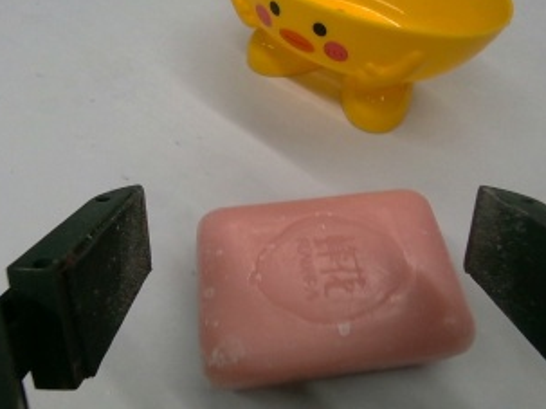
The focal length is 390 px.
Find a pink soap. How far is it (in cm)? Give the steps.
Position in the image: (332, 296)
Endpoints: (200, 302), (452, 269)
Span in pixels = √((452 − 200)² + (302 − 269)²) = 254 px
Real span ≈ 7.4 cm
Depth = focal length × real span ÷ span in pixels = 390 × 7.4 ÷ 254 = 11.4 cm
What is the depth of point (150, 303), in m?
0.14
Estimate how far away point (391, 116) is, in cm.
17.6
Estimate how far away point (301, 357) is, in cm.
10.3
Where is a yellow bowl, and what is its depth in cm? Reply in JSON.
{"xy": [388, 29], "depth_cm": 13.1}
